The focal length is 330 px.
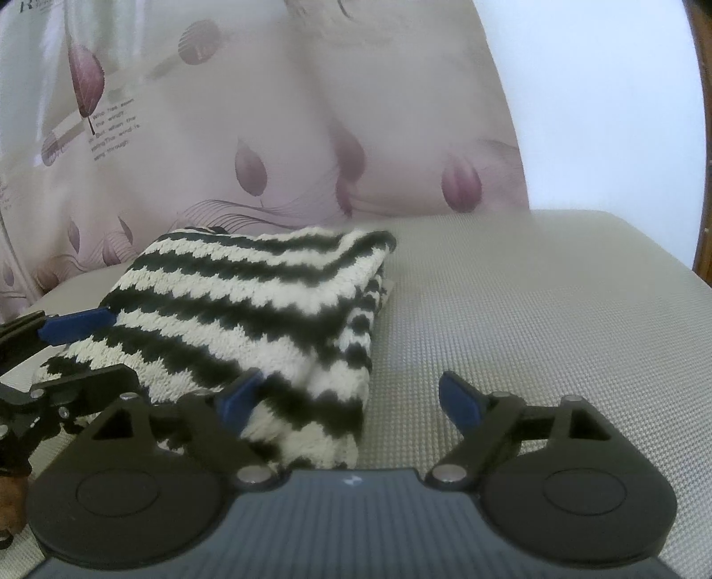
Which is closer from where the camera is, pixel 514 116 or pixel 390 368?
pixel 390 368

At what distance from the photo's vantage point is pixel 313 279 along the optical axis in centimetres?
20.0

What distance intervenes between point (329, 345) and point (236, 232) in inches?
15.59

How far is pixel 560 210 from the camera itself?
1.271 ft

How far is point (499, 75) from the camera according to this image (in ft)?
1.05

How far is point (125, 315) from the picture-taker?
187 millimetres

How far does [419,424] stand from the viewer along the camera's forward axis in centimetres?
15.1

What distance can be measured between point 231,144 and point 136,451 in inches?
18.30

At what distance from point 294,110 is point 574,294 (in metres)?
0.39

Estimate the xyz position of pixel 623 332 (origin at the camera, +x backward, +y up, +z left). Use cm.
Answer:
(-17.2, -2.3, -18.3)

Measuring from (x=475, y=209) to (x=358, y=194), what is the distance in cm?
16.2

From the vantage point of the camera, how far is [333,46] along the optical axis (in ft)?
0.98

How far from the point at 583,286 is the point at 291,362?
0.24m

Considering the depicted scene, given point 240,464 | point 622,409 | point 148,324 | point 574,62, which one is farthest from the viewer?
point 574,62

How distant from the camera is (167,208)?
471 millimetres

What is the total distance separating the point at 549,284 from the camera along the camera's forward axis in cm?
23.8

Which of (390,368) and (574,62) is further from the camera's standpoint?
(574,62)

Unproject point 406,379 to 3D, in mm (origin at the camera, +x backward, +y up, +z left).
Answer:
(-180, -45, -27)

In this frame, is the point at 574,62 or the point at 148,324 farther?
the point at 574,62

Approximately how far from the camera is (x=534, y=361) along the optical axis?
169 mm

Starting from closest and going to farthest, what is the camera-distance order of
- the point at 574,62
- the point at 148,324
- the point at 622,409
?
1. the point at 622,409
2. the point at 148,324
3. the point at 574,62

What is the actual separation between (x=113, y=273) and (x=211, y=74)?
0.41m

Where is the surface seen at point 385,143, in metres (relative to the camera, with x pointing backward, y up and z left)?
(-0.372, 0.191, -0.034)
